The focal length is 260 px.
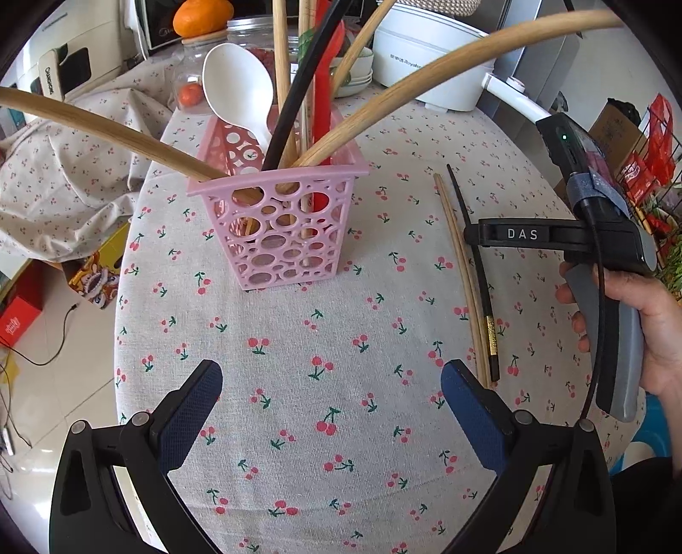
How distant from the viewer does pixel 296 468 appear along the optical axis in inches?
5.09

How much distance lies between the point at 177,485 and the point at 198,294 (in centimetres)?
14.0

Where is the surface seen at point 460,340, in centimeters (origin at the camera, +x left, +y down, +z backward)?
(-9.6, 4.0, -17.7)

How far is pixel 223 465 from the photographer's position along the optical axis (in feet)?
0.407

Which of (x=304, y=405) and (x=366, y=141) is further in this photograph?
(x=366, y=141)

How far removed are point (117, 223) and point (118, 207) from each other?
38mm

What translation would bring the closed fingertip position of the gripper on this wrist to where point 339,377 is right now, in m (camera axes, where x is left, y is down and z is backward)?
(-0.004, 0.022, -0.028)

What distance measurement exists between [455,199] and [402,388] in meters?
0.203

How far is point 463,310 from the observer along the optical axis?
0.618 feet

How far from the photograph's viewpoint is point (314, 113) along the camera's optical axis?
4.87 inches

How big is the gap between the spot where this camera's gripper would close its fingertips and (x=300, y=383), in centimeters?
4.0

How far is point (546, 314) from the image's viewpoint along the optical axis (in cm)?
19.3

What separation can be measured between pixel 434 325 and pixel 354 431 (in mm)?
94

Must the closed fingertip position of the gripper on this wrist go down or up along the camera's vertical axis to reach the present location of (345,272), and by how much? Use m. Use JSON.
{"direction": "up", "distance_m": 0.046}

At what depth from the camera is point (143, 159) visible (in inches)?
13.57

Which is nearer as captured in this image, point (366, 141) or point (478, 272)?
point (478, 272)

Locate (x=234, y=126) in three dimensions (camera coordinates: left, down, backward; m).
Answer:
(0.060, -0.098, -0.129)

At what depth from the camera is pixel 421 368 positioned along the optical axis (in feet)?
0.542

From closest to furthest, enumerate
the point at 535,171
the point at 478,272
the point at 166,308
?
the point at 166,308 < the point at 478,272 < the point at 535,171

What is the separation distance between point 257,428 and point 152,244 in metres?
0.173

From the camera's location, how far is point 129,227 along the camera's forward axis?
1.356 feet

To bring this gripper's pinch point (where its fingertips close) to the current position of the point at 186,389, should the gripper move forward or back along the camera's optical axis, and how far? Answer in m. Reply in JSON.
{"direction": "back", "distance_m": 0.051}

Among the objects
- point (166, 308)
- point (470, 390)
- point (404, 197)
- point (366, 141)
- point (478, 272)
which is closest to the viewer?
point (470, 390)

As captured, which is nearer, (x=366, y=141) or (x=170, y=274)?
(x=170, y=274)

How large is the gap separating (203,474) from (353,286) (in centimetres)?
16.8

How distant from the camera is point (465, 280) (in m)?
0.198

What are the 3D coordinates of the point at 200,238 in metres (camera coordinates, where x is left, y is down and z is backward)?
(0.111, -0.041, -0.195)
